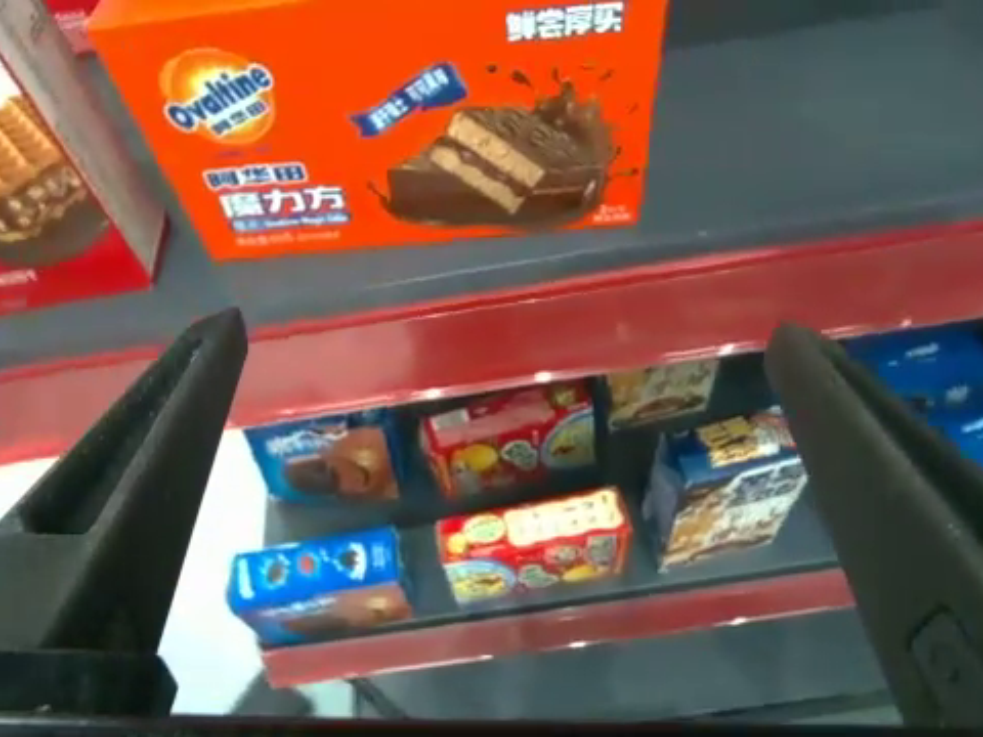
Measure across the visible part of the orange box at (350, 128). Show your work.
Real size ≈ 15.0 cm
Edges: (142, 128), (650, 128)
Size in the image = 650 - 142 = 508 px
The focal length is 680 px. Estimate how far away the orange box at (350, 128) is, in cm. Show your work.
Distance = focal length × real size / size in the image = 680 × 15.0 / 508 = 20.1 cm
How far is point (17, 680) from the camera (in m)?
0.066
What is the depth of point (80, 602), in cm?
7.4
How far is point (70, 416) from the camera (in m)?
0.244
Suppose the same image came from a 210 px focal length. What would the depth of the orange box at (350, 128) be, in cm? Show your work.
Distance = focal length × real size / size in the image = 210 × 15.0 / 508 = 6.2 cm
